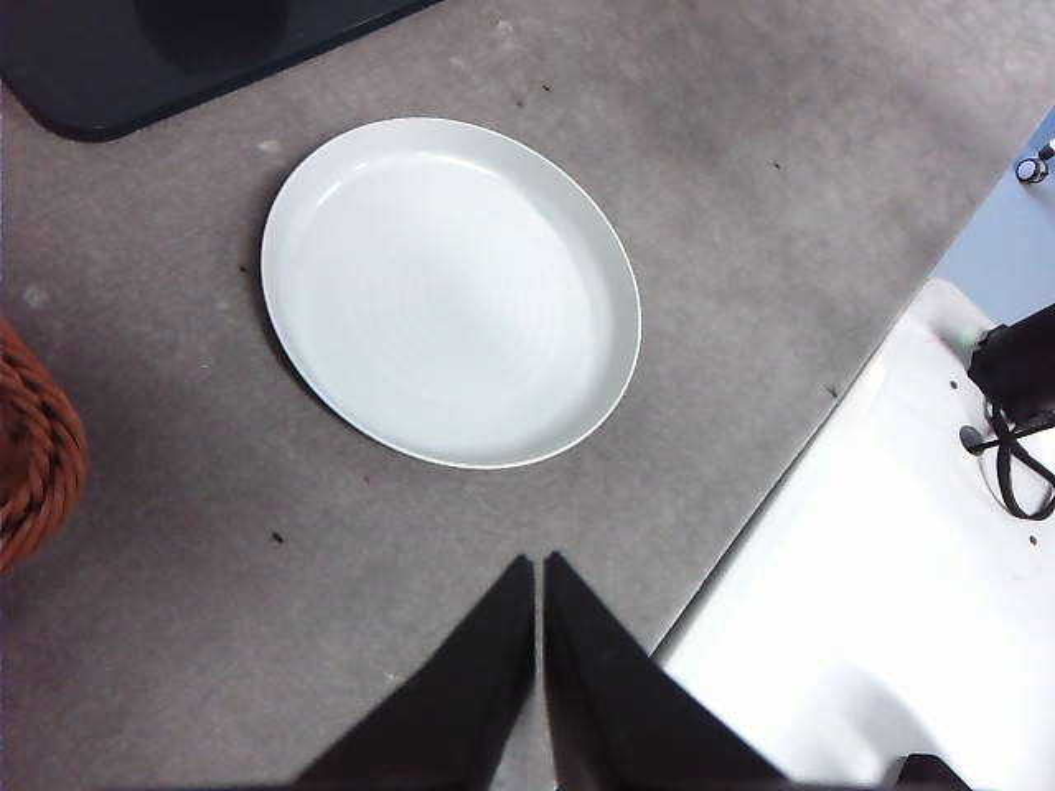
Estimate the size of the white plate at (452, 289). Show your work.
True size ≈ 18.8 cm
Edges: (273, 204), (629, 382)
Apparent size = √((629 - 273)² + (382 - 204)²) = 398 px
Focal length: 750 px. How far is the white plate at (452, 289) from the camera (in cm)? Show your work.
Depth = focal length · true size / apparent size = 750 · 18.8 / 398 = 35.4 cm
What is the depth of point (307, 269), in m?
0.34
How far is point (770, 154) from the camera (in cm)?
50.7
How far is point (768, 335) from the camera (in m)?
0.45
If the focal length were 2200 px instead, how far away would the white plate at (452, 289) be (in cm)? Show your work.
Depth = focal length · true size / apparent size = 2200 · 18.8 / 398 = 103.9 cm
